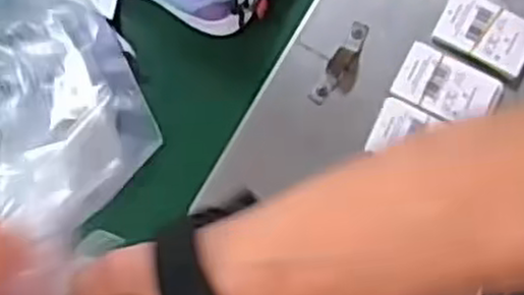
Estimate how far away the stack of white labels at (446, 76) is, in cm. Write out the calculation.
Endpoints: (401, 65), (491, 111)
Real span ≈ 8.4 cm
Apparent span = sqrt((491 - 401)^2 + (111 - 65)^2) = 101 px
Focal length ≈ 770 px
Depth = focal length * real span / apparent span = 770 * 8.4 / 101 = 64.0 cm
